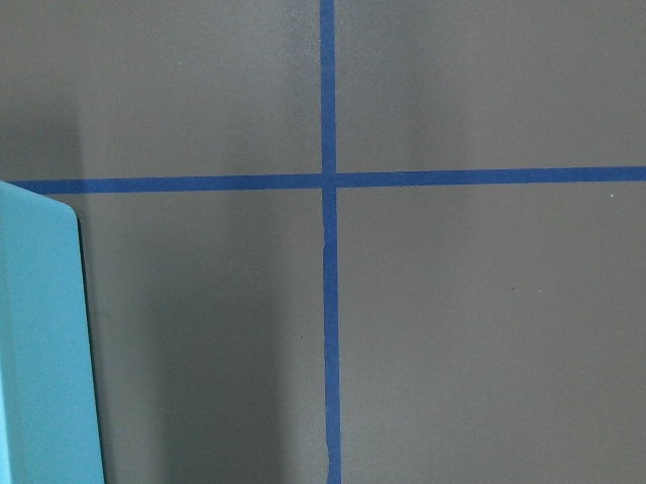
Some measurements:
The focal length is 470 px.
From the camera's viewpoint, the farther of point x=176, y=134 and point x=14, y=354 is point x=176, y=134.
